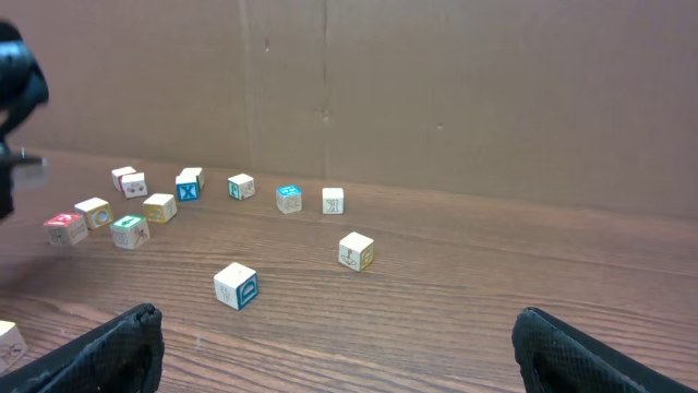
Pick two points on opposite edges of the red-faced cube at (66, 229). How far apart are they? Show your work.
Actual size: about 4.1 cm
Edge pixels: (61, 213), (71, 244)
Size in the image = sqrt((71 - 61)^2 + (244 - 213)^2) = 33 px
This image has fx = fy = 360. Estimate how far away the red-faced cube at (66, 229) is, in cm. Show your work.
Distance = focal length * actual size / size in the image = 360 * 4.1 / 33 = 44.7 cm
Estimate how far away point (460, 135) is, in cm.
57.5
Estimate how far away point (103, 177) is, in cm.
63.0
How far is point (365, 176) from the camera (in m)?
0.639
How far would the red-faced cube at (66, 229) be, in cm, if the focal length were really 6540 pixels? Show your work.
Distance = focal length * actual size / size in the image = 6540 * 4.1 / 33 = 812.5 cm
